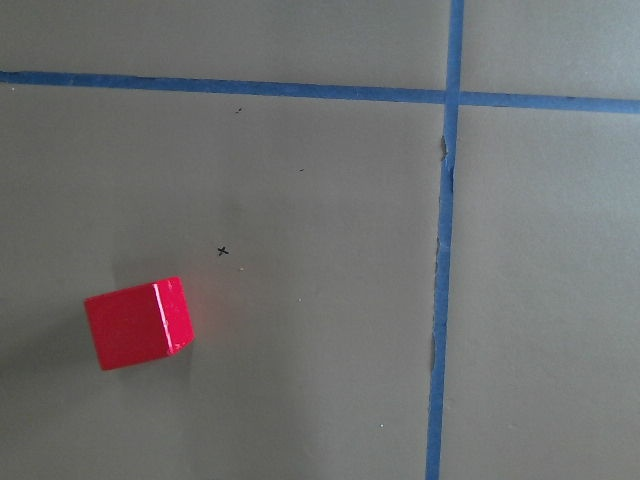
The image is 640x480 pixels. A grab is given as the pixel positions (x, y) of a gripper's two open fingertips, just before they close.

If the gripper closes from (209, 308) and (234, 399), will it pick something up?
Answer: No

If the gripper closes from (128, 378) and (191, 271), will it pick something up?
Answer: Yes

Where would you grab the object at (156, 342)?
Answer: [[141, 265], [148, 373]]

